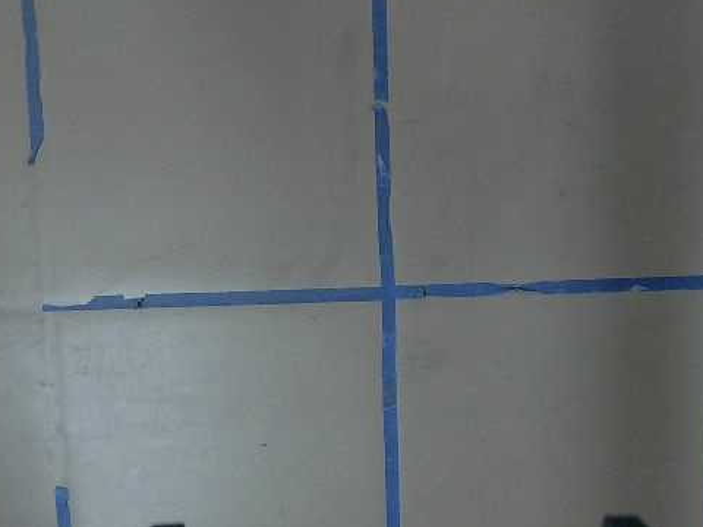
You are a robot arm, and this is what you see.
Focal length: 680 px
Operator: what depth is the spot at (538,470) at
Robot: 498 millimetres.
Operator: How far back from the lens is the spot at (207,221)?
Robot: 485 millimetres.
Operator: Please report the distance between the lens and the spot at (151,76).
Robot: 478 millimetres.
